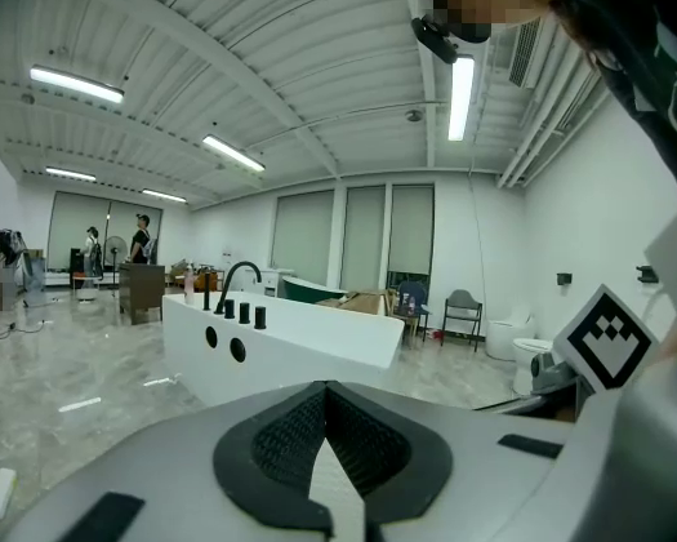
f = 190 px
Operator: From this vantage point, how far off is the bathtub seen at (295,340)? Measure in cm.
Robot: 63.1 cm
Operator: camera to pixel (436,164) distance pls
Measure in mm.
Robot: 2916 mm
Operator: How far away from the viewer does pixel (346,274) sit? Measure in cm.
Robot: 382.2 cm
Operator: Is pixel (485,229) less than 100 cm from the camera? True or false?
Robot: false
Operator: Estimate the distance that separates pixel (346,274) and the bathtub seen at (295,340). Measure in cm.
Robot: 321.0 cm
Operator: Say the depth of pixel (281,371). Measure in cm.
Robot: 61.3 cm
